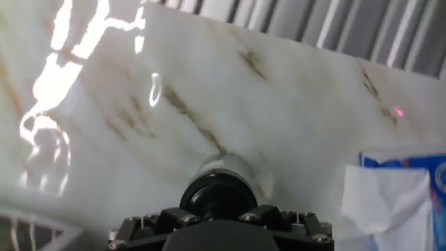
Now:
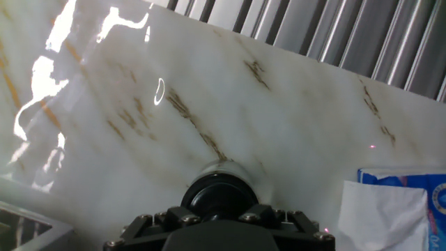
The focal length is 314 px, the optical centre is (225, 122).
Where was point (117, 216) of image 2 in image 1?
[125, 213]
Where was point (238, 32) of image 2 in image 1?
[231, 22]
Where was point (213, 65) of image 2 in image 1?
[208, 58]
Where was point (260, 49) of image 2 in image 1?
[255, 39]
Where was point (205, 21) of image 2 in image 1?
[197, 15]
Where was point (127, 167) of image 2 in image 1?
[132, 166]
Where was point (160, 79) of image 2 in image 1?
[155, 76]
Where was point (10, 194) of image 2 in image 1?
[21, 199]
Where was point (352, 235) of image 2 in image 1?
[356, 219]
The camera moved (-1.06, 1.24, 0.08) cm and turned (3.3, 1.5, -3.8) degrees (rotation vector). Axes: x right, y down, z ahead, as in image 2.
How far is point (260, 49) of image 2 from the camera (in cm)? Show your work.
Same point in image 1: (255, 39)
Lens distortion: small
With the camera's turn undone = (255, 39) rotated by (-3.3, -1.5, 3.8) degrees = (251, 60)
Disparity in y = 60 - 49 = 11 px
Pixels from centre = 60 - 122 = -62 px
Depth = (focal length * move down - pixels from centre * move ahead) / disparity = (314 * 1.24 - (-62) * 0.08) / 11 = (389.36 - (-4.96)) / 11 = 394.32 / 11 = 35.8 cm
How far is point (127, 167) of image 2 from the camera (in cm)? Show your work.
Same point in image 1: (132, 166)
Lens distortion: small
With the camera's turn undone = (132, 166) rotated by (-3.3, -1.5, 3.8) degrees = (119, 178)
Disparity in y = 178 - 167 = 11 px
Pixels from centre = 178 - 122 = 56 px
Depth = (focal length * move down - pixels from centre * move ahead) / disparity = (314 * 1.24 - 56 * 0.08) / 11 = (389.36 - 4.48) / 11 = 384.88 / 11 = 35.0 cm
